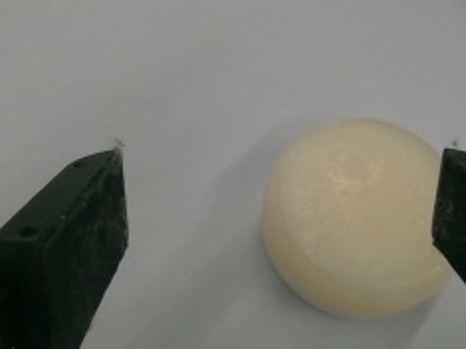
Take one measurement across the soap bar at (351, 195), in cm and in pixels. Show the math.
True size ≈ 6.6 cm
Opposite edges: (345, 120), (362, 316)
Apparent size = √((362 − 345)² + (316 − 120)²) = 197 px
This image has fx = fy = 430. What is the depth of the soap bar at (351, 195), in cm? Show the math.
Depth = focal length × true size ÷ apparent size = 430 × 6.6 ÷ 197 = 14.4 cm
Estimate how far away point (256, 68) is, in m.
0.213
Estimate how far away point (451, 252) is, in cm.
9.2
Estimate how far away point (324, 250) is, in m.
0.132
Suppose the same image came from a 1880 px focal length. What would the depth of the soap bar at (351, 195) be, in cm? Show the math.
Depth = focal length × true size ÷ apparent size = 1880 × 6.6 ÷ 197 = 63.0 cm
